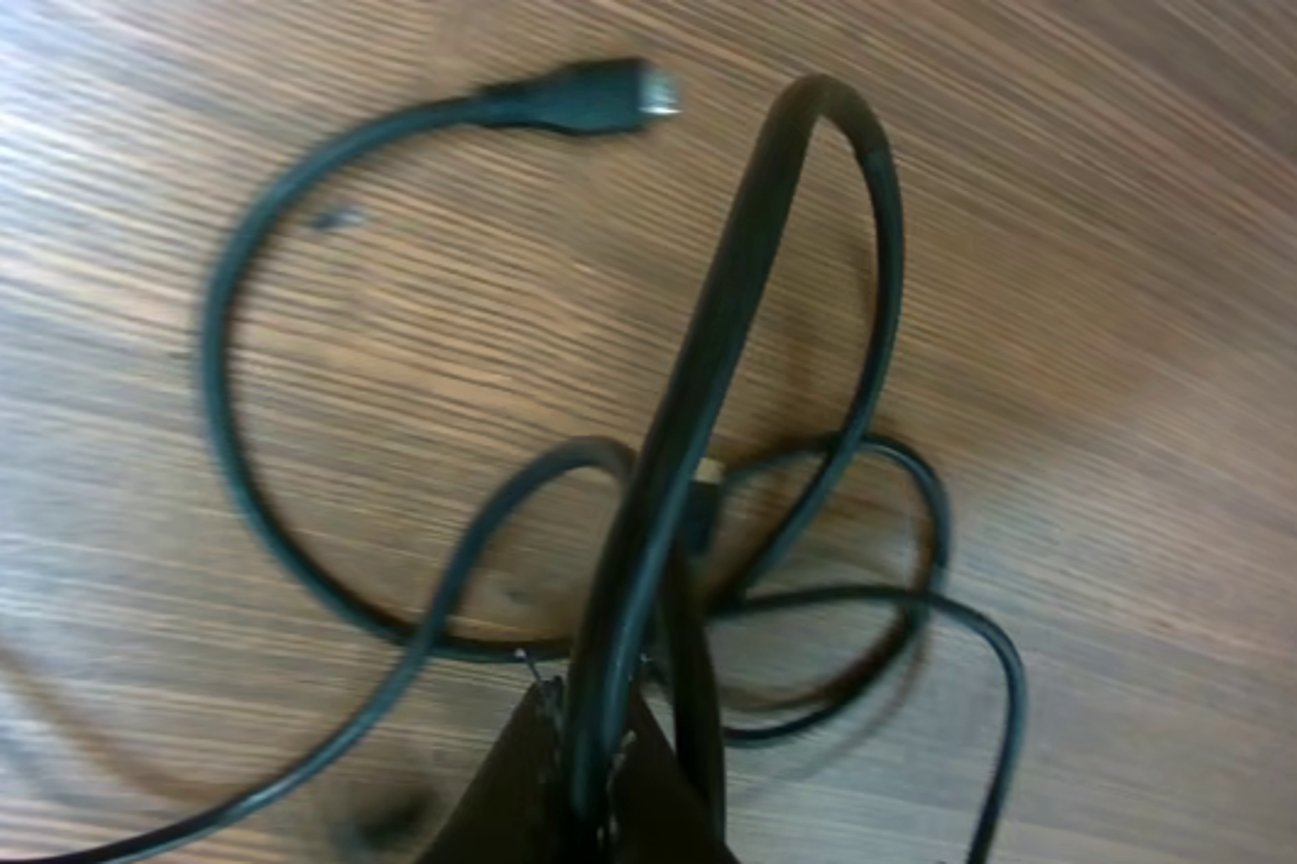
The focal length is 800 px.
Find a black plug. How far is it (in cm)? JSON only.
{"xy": [598, 96], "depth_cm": 17.6}
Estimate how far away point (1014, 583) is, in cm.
25.7
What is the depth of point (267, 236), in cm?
17.2
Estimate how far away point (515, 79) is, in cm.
17.6
